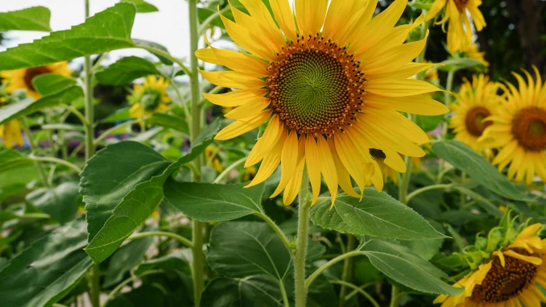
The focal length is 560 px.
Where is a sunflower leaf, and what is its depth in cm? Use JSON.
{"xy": [372, 217], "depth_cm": 39.3}
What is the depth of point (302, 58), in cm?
42.2
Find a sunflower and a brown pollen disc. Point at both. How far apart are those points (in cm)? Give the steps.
Sunflower: pixel (321, 82), depth ≈ 43.7 cm
Brown pollen disc: pixel (315, 86), depth ≈ 43.3 cm
Offset across the image ≈ 0.6 cm
Depth offset = 43.7 − 43.3 = 0.4 cm
Straight-line distance = √(offset across the image² + depth offset²) = √(0.6² + 0.4²) = 0.7 cm
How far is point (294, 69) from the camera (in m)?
0.42
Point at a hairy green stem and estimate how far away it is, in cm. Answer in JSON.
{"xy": [302, 243], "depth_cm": 43.9}
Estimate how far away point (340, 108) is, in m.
0.43
